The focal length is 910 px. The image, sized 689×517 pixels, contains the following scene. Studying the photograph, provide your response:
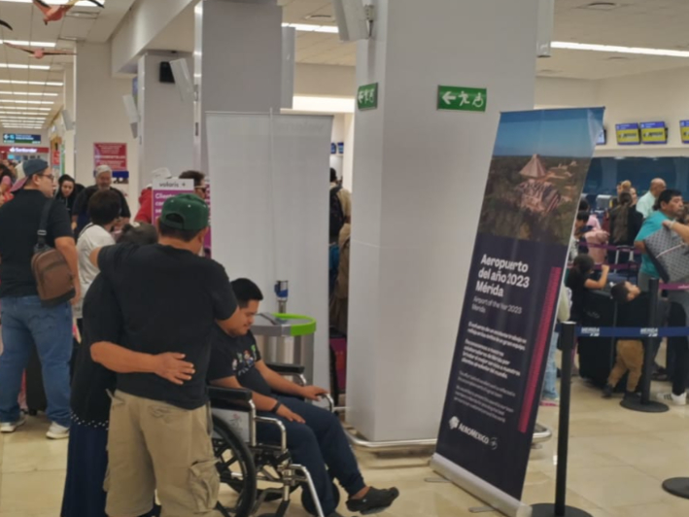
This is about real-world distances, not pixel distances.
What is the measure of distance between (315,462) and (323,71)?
15.4 m

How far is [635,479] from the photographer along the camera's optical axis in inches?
183

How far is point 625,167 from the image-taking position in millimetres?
18633

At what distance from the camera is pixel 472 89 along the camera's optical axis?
4.78 m

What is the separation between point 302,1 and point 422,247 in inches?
260

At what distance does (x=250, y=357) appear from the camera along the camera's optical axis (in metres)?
3.84

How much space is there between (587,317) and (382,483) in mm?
2855

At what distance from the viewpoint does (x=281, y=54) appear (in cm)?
797

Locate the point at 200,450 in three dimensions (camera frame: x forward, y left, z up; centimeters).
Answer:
(322, 51, -68)

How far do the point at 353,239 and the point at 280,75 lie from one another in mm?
3397

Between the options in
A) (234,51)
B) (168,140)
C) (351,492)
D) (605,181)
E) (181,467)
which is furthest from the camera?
(605,181)

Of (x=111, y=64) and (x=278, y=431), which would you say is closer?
(x=278, y=431)

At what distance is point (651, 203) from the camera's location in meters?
11.8

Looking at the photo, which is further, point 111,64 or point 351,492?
point 111,64

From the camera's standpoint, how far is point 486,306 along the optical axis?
14.2ft

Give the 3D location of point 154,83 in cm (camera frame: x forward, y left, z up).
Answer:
(1149, 241, 221)

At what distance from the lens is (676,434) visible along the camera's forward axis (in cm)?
557

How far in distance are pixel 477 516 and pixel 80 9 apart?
10676 mm

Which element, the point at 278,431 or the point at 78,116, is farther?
the point at 78,116

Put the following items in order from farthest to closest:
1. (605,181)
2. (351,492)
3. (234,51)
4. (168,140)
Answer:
(605,181) → (168,140) → (234,51) → (351,492)

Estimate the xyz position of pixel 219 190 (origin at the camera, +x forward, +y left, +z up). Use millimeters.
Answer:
(5463, 752, 405)

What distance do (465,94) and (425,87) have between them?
22 cm

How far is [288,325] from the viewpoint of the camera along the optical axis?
182 inches
